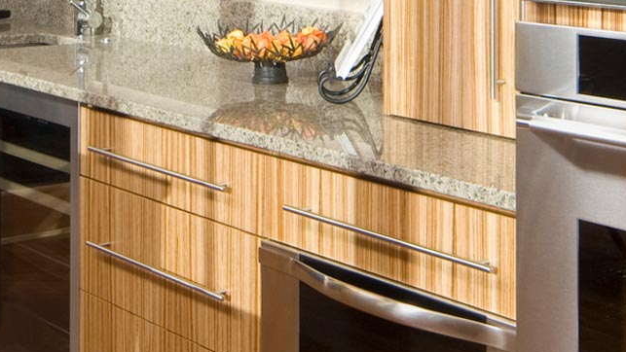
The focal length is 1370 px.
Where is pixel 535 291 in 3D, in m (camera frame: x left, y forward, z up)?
(-0.32, 1.94, -0.16)

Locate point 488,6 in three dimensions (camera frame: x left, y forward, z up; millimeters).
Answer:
(-293, 2272, 284)

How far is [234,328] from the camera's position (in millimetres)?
2577

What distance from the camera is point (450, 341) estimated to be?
2.12 meters

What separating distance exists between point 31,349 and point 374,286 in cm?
137

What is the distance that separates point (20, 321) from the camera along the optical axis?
11.1 feet

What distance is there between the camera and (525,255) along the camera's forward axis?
1945 mm

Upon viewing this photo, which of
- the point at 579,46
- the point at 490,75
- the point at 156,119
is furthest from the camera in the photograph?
the point at 156,119

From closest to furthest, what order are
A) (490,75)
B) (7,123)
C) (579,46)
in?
(579,46), (490,75), (7,123)

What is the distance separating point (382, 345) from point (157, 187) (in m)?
0.73

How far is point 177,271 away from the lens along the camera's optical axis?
2728 mm

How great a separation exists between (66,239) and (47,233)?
11cm

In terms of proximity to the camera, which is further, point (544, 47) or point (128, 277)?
point (128, 277)

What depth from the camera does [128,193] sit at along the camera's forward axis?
288cm

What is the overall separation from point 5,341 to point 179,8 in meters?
1.02

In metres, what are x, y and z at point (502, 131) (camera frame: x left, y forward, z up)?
(-0.32, 2.30, 0.07)

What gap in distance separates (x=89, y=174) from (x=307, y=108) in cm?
57

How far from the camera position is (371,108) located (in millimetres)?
2705

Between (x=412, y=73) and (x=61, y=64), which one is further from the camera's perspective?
(x=61, y=64)

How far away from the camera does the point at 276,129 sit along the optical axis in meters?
2.47

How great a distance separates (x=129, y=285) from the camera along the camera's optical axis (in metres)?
2.89

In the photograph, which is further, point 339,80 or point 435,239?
point 339,80

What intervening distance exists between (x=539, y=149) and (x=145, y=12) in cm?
222
